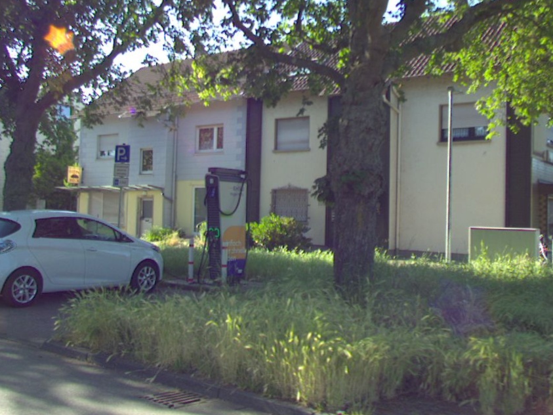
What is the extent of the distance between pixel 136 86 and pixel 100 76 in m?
3.00

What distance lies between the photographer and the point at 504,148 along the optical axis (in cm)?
2239

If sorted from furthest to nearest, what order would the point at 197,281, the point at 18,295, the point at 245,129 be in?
the point at 245,129, the point at 197,281, the point at 18,295

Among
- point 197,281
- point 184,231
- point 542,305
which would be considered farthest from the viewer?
point 184,231

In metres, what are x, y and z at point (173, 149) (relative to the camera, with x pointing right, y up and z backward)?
(-5.03, 2.75, -31.50)

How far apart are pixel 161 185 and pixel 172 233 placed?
2.37m

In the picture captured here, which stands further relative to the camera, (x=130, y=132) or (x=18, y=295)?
(x=130, y=132)

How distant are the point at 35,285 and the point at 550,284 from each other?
8.07 m

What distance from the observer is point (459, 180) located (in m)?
23.3

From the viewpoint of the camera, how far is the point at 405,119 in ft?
80.5

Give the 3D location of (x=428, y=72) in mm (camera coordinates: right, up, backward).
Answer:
(2734, 2366, -11858)

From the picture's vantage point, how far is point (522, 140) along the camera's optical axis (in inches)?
864

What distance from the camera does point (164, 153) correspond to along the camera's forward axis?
31.2 meters

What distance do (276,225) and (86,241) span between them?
14.0m

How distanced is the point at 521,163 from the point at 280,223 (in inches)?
350

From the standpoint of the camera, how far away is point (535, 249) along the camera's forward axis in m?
14.2

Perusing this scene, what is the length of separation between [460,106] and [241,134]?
9915mm

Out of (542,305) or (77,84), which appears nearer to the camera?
(542,305)

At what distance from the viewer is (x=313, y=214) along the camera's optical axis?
26.8 m

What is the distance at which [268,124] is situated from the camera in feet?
92.9

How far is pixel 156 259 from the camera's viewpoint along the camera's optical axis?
12758 mm

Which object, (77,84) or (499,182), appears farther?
(499,182)

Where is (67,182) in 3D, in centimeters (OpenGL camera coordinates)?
(-1138, 134, -3500)
